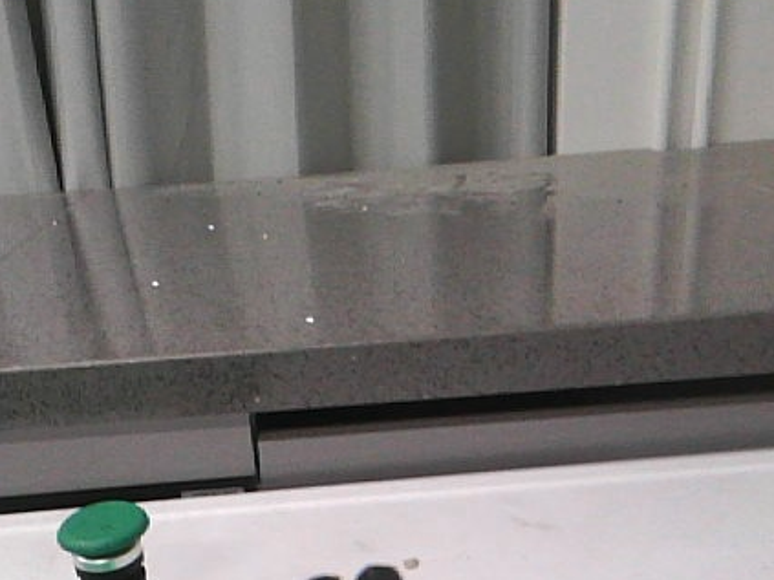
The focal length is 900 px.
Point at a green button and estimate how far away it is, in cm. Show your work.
Position in the image: (103, 529)
Opposite edges: (59, 529), (145, 529)
Size in the image = 145 − 59 = 86 px
Physical size ≈ 3.7 cm
Depth = focal length × physical size ÷ size in the image = 900 × 3.7 ÷ 86 = 38.7 cm
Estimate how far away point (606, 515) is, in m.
0.519
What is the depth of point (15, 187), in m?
1.113
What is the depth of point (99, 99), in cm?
108.5
